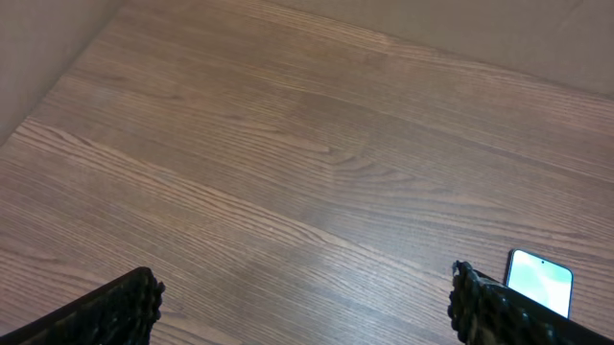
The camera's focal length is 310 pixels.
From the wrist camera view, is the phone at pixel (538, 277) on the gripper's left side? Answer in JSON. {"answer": false}
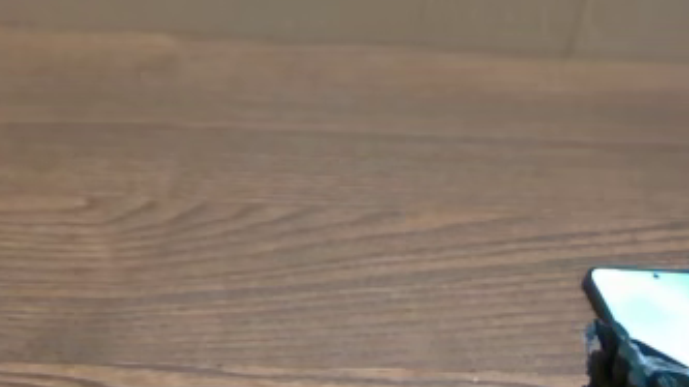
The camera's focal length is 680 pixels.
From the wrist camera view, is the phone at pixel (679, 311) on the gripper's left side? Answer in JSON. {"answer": false}
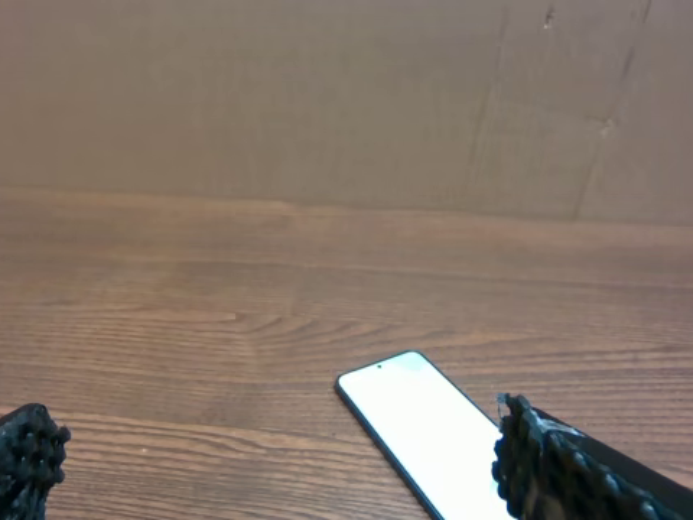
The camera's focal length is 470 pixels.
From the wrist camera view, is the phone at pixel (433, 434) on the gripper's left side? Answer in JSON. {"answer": false}
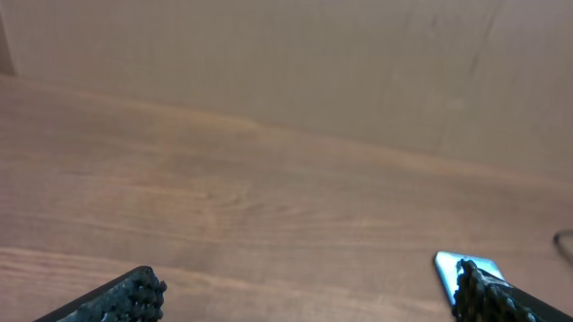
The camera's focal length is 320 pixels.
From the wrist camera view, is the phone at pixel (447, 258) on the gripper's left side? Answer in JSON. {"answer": false}
